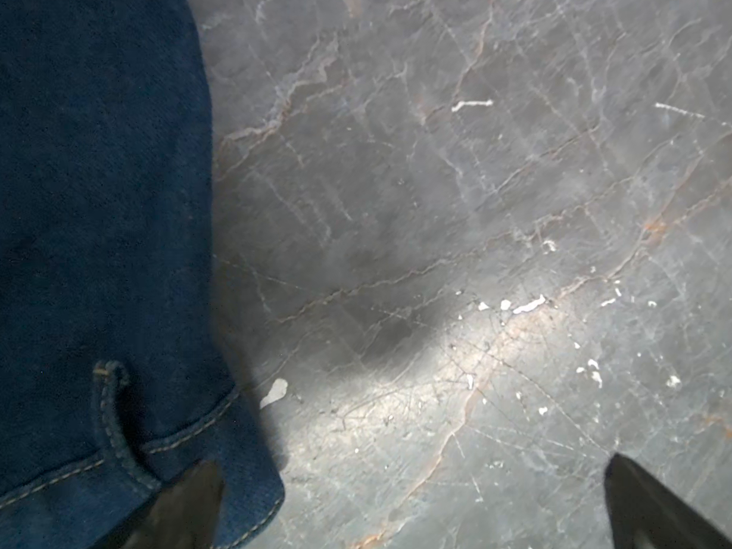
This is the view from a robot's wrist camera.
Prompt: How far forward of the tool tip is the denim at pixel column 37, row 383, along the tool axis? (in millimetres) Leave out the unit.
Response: 22

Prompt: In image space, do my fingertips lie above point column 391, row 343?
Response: no

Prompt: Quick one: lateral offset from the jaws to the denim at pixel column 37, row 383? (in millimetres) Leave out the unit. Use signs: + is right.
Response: -105

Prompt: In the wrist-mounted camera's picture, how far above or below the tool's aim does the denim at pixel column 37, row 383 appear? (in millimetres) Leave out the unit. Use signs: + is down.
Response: -4

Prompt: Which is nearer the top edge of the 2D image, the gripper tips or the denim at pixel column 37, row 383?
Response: the denim at pixel column 37, row 383

